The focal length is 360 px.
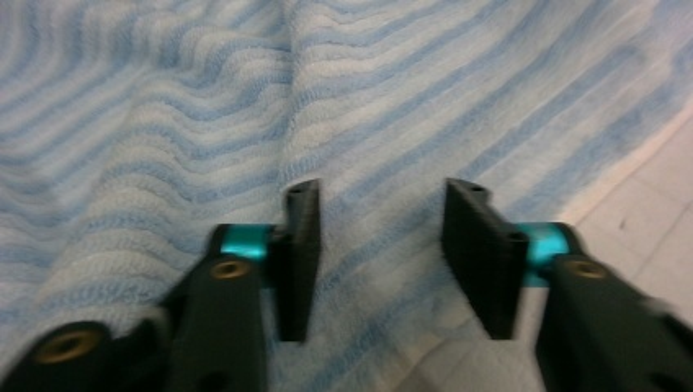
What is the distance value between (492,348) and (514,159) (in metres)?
0.061

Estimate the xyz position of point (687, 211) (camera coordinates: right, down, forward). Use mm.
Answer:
(103, 5, 106)

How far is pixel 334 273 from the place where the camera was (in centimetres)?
10.6

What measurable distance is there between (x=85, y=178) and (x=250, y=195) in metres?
0.074

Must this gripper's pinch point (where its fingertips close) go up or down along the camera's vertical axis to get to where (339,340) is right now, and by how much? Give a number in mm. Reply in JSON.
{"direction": "down", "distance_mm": 34}

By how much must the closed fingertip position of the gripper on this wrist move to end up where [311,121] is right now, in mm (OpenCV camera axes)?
(-20, -31, 4)

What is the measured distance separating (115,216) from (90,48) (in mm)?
119

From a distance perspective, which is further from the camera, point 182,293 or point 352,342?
point 352,342

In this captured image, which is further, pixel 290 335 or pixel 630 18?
pixel 630 18

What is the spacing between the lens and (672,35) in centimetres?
13.7

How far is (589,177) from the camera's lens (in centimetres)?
11.4

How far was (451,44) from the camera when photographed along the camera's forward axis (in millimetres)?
133

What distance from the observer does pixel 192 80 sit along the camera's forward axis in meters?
0.150

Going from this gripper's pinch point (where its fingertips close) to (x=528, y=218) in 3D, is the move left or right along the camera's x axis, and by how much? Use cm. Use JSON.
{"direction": "right", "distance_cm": 4.5}

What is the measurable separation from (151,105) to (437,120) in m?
0.109

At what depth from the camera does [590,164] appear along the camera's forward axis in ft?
0.382

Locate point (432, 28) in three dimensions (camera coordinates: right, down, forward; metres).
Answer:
(0.034, -0.066, 0.140)

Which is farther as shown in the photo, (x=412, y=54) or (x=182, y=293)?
(x=412, y=54)

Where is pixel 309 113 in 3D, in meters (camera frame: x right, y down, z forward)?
(-0.012, -0.027, 0.118)

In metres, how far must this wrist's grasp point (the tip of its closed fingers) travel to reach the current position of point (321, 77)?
0.054

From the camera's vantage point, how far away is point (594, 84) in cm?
13.2

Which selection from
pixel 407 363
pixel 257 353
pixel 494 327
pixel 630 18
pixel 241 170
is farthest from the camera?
pixel 630 18

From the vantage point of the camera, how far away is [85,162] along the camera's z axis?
140mm

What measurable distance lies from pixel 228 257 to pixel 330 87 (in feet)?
0.251

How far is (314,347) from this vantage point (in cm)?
9.8

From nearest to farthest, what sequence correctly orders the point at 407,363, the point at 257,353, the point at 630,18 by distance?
the point at 257,353 → the point at 407,363 → the point at 630,18
